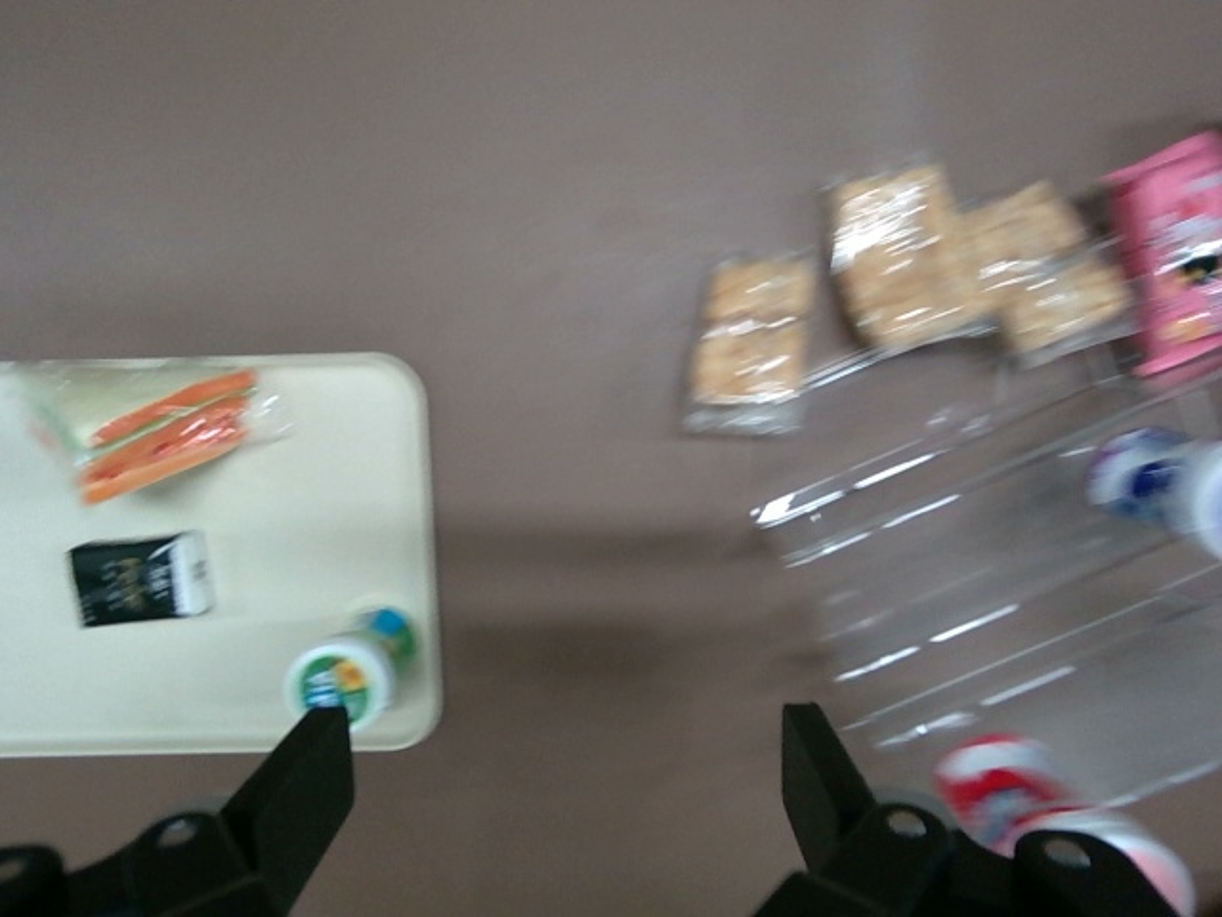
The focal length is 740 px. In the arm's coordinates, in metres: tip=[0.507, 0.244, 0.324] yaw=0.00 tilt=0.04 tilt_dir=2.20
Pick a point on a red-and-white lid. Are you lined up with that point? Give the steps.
Red-and-white lid: at (993, 784)
Spot straight below the gripper: (620, 492)
Error right in the image: about 0.165 m
Error up in the image: about -0.106 m
Image right, in the arm's axes = (cos(yaw), sin(yaw)) = (cos(0.00), sin(0.00)) = (1.000, 0.000)
Image up, in the arm's axes = (-sin(yaw), cos(yaw)) = (0.000, 1.000)
Move = error right * image right + error up * image up = 0.165 * (1.000, 0.000) + (-0.106) * (0.000, 1.000) = (0.165, -0.106) m
Goal = tip + move = (0.507, 0.244) + (0.165, -0.106) = (0.672, 0.138) m
Length of the move = sqrt(0.165^2 + (-0.106)^2) = 0.196 m
Lined up (within 0.02 m)? 0.196 >= 0.02, so no
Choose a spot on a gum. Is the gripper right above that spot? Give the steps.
Gum: at (346, 677)
Spot straight below the gripper: (620, 492)
Error right in the image: about -0.158 m
Error up in the image: about -0.094 m
Image right, in the arm's axes = (cos(yaw), sin(yaw)) = (cos(0.00), sin(0.00)) = (1.000, 0.000)
Image up, in the arm's axes = (-sin(yaw), cos(yaw)) = (0.000, 1.000)
Move = error right * image right + error up * image up = -0.158 * (1.000, 0.000) + (-0.094) * (0.000, 1.000) = (-0.158, -0.094) m
Goal = tip + move = (0.507, 0.244) + (-0.158, -0.094) = (0.349, 0.150) m
Length of the move = sqrt((-0.158)^2 + (-0.094)^2) = 0.184 m
Lined up (within 0.02 m)? 0.184 >= 0.02, so no
